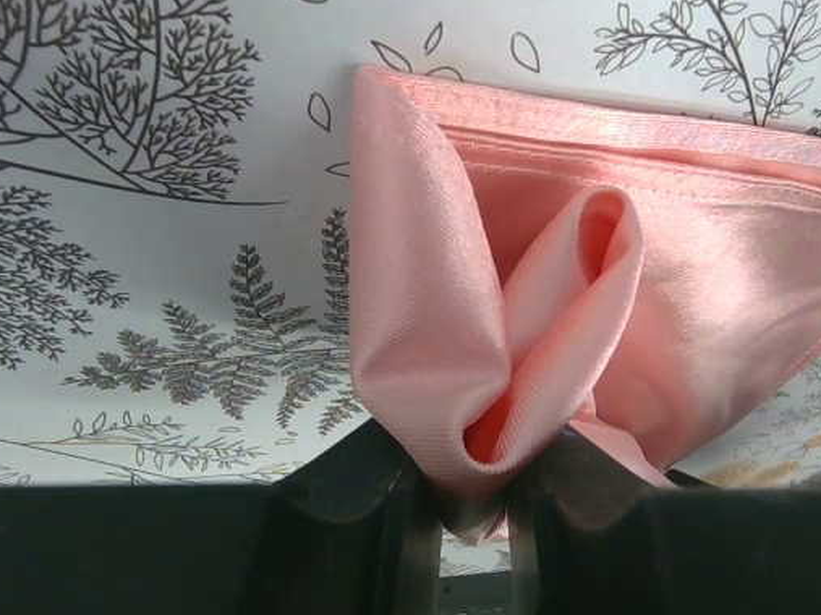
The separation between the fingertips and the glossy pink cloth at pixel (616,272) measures 4.6 centimeters.
